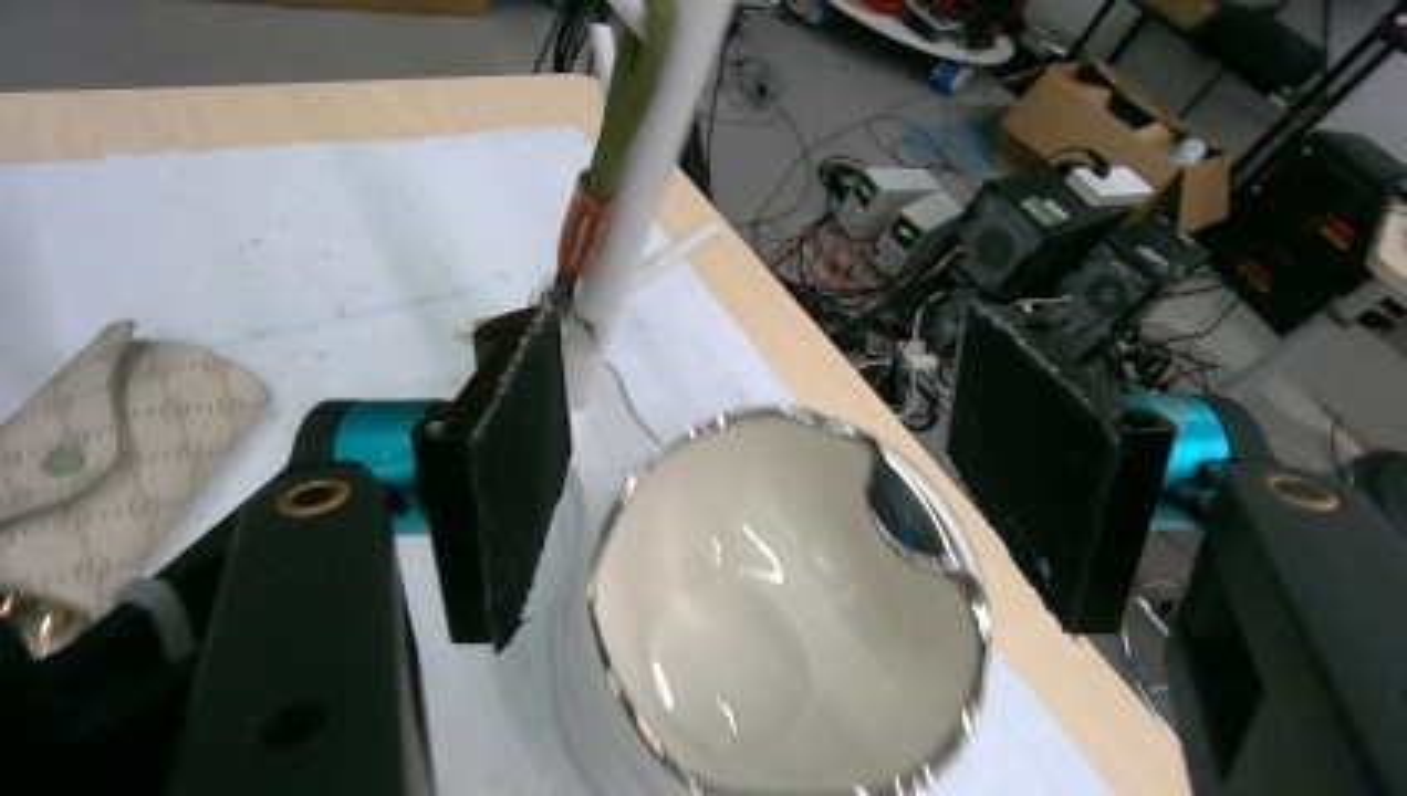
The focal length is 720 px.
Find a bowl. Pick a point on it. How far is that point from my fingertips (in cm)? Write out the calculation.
Where the fingertips would meet: pixel (759, 439), depth ≈ 11.2 cm
Bowl: pixel (788, 605), depth ≈ 29.4 cm
Ahead = object depth − fingertip depth = 29.4 − 11.2 = 18.2 cm
Right of the fingertips ≈ 2.6 cm
Down from the fingertips ≈ 7.8 cm
Distance = √(ahead² + right² + down²) = √(18.2² + 2.6² + 7.8²) = 20.0 cm
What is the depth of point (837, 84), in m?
2.39
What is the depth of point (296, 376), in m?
0.32
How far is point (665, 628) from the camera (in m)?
0.28
